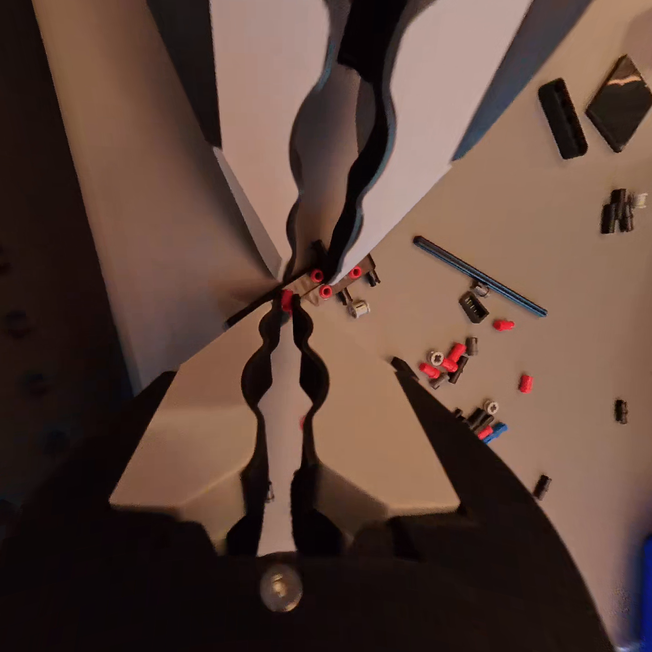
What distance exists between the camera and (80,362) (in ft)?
0.401

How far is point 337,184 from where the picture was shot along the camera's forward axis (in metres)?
0.164

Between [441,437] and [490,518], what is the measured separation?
0.058 feet

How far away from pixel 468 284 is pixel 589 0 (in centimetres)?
12.6

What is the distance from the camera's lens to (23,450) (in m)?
0.117

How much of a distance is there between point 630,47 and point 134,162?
0.251 meters

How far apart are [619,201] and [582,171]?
0.090 ft

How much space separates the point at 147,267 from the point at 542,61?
0.448ft

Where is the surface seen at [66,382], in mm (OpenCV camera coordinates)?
(-95, 20, 120)

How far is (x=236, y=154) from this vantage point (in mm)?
97

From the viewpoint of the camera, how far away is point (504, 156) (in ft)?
0.634

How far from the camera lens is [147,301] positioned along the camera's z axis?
142mm

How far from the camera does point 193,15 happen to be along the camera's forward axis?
73mm

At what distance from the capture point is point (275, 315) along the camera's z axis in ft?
0.397

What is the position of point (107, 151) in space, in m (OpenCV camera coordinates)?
(-0.082, -0.065, 0.128)

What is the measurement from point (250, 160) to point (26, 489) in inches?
5.53

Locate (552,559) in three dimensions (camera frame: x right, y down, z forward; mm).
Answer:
(35, 37, 60)

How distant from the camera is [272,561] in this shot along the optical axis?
0.167ft
